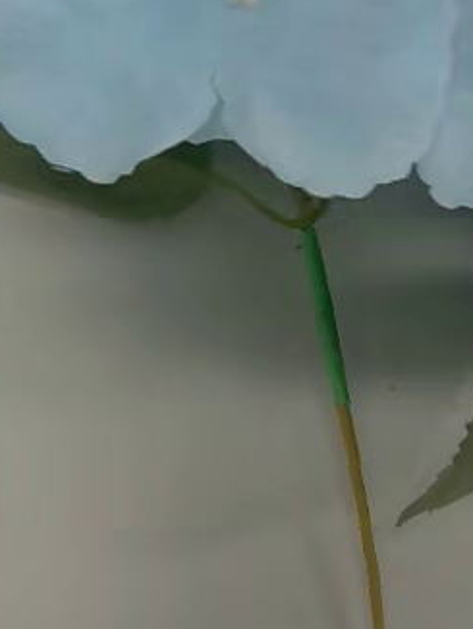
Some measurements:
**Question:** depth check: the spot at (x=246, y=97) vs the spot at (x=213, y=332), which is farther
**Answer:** the spot at (x=213, y=332)

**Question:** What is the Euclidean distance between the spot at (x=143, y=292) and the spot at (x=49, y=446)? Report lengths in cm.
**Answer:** 4.7 centimetres

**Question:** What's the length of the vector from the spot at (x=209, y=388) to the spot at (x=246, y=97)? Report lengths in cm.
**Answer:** 10.8 centimetres

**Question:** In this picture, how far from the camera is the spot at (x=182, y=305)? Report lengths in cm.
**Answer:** 19.6 centimetres

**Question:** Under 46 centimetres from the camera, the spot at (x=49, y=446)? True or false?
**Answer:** true

